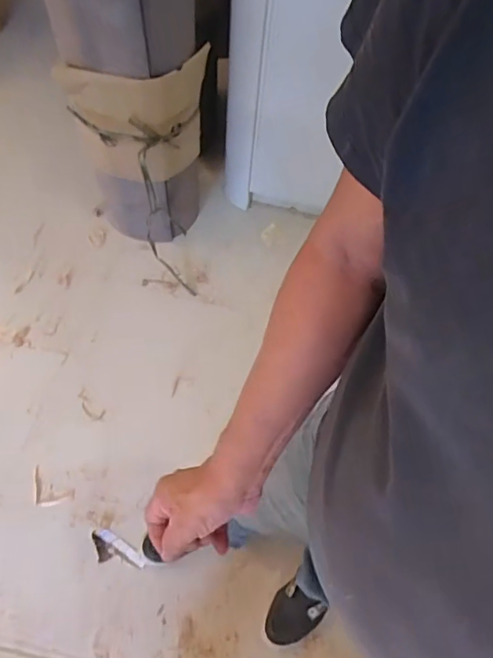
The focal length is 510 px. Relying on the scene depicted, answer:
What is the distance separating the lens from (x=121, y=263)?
160.3 cm

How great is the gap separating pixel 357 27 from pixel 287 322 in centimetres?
20.7

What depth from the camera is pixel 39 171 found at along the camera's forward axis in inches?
66.99

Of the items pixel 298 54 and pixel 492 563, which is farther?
pixel 298 54

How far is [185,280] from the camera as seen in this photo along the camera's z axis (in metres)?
1.585

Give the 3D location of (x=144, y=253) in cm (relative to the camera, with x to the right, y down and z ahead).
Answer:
(-32.7, -24.4, 162.9)

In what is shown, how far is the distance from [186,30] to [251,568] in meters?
1.232

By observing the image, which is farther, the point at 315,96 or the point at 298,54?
the point at 315,96

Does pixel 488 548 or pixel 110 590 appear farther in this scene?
pixel 110 590

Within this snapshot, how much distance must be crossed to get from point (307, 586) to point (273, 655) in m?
0.167

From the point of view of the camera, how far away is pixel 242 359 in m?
1.503

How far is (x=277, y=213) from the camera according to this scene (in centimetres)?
174.1

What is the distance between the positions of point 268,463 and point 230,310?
1106 millimetres

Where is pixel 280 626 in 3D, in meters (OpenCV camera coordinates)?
(0.074, 0.629, 1.122)

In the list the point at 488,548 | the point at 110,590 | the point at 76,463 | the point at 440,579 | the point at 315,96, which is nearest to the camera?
the point at 488,548

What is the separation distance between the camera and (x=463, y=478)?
223 mm

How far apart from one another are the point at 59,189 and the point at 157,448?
884 millimetres

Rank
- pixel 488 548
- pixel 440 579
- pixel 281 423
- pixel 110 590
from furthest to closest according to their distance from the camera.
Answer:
pixel 110 590 → pixel 281 423 → pixel 440 579 → pixel 488 548

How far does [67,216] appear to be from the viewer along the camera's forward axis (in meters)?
1.622

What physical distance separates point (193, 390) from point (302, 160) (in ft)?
2.674

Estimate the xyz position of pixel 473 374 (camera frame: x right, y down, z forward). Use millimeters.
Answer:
(92, 18, 205)

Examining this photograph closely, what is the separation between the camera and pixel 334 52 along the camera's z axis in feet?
4.537

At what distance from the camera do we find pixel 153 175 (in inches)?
53.60
